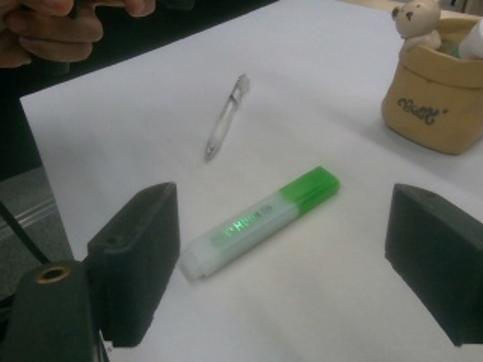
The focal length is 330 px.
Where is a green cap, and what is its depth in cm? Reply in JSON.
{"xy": [314, 186], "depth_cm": 23.3}
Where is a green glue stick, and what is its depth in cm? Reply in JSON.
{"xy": [236, 236], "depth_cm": 21.0}
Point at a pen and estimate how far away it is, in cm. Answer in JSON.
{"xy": [240, 88], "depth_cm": 36.4}
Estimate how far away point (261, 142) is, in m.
0.299
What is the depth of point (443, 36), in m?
0.254
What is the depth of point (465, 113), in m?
0.227
